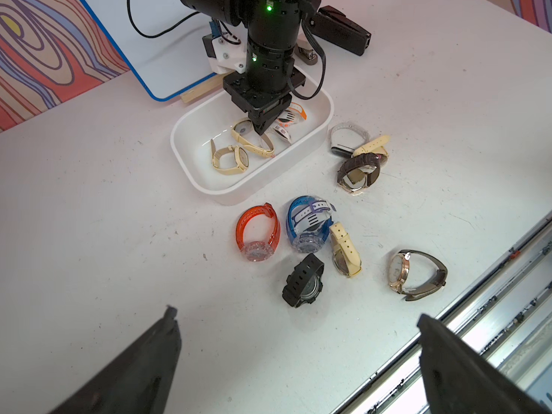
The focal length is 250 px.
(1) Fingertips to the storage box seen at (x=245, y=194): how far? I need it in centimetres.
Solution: 30.2 cm
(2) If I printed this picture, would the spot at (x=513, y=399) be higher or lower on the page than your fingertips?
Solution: lower
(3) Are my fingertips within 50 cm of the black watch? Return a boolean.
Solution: true
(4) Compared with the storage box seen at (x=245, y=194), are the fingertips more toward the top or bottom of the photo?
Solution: bottom
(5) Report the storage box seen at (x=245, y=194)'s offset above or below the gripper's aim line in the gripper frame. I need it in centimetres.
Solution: 9.0 cm down
